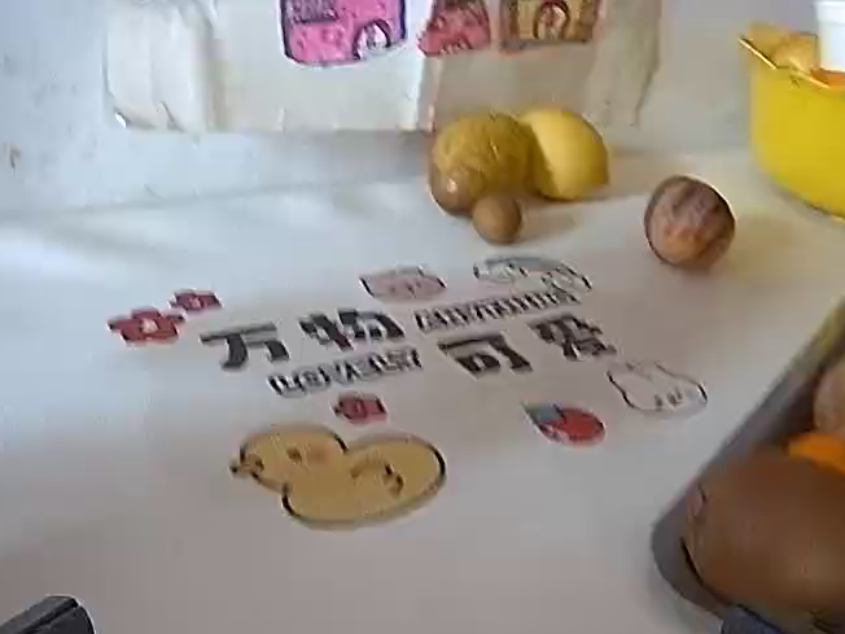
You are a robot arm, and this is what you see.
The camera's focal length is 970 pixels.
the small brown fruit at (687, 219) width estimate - 48 mm.
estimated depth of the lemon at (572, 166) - 551 mm.
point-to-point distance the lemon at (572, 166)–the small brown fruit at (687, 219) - 94 mm.
